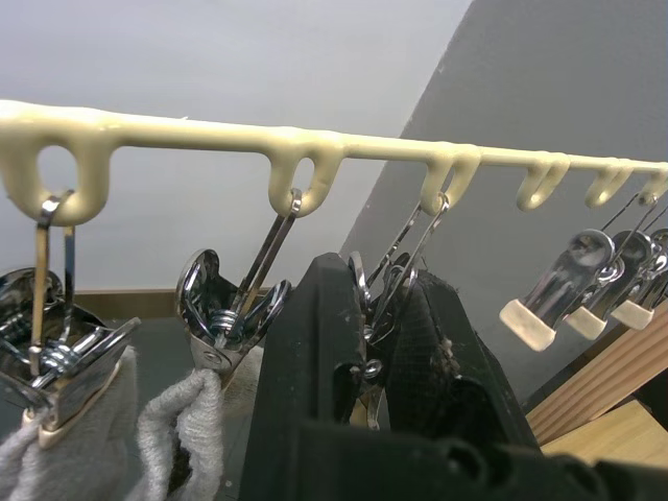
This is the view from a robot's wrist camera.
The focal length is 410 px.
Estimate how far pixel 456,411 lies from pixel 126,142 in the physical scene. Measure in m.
0.072
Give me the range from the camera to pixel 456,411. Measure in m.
0.064
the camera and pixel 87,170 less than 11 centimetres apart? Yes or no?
Yes.
